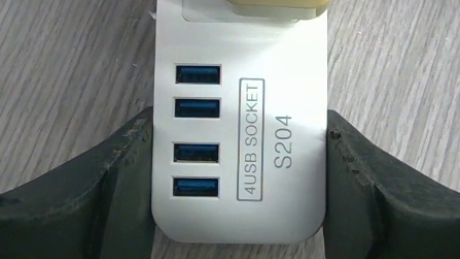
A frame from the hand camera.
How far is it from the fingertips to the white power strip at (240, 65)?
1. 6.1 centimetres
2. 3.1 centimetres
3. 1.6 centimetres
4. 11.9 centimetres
2
